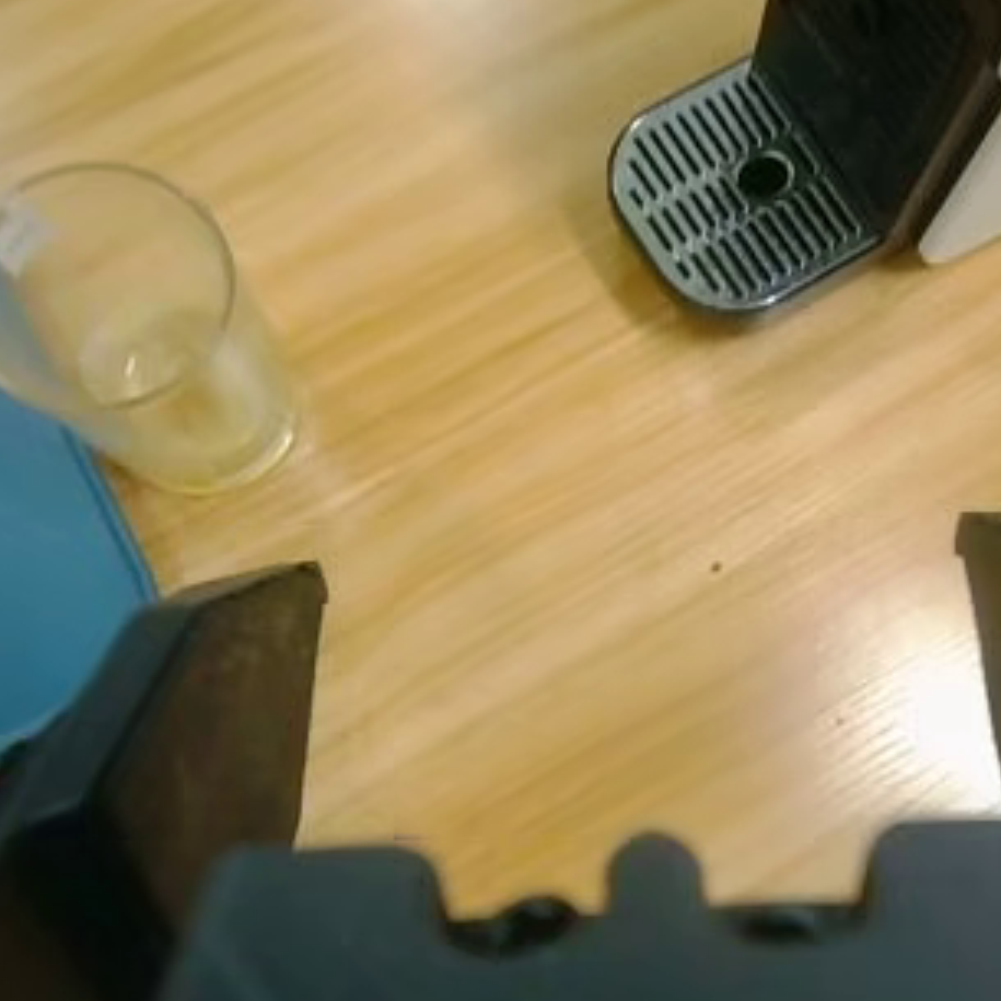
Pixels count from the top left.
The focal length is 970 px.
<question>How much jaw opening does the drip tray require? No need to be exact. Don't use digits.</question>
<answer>seventy-three millimetres</answer>
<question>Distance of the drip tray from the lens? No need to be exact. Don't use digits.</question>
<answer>three hundred forty-one millimetres</answer>
